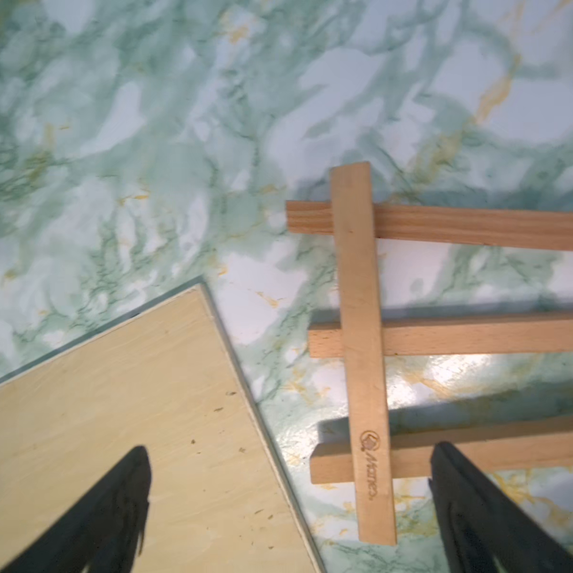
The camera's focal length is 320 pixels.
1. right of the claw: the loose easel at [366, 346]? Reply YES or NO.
YES
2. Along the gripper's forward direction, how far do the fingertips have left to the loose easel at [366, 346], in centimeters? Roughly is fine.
The loose easel at [366, 346] is 8 cm ahead.
